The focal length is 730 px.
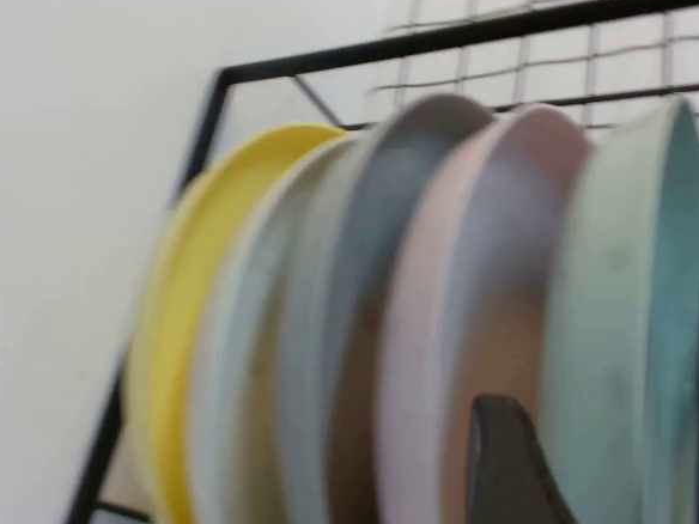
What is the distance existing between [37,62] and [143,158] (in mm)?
68

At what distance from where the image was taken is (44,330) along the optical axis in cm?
31.6

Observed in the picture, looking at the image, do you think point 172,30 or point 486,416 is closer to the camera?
point 486,416

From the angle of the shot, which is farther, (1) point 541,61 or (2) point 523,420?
(1) point 541,61

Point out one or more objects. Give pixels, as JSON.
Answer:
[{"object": "grey plate", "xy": [363, 305]}, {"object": "pink plate", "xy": [482, 280]}]

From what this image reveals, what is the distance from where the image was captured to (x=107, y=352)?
0.34 metres

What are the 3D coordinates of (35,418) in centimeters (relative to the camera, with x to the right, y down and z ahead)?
(-13.3, 6.6, 30.9)

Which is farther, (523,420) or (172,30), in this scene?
(172,30)

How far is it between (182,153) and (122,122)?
0.04 m

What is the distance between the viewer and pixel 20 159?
31.2 cm

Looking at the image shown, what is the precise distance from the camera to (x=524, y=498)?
82 millimetres

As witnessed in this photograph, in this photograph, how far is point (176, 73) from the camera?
396mm

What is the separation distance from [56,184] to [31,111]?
1.29 inches

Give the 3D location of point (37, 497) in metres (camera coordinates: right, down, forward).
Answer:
(-0.132, 0.100, 0.310)

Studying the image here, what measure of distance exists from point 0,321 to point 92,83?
0.12 meters

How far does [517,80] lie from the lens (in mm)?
517

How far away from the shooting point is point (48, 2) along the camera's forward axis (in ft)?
1.09

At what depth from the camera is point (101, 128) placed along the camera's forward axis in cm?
34.9
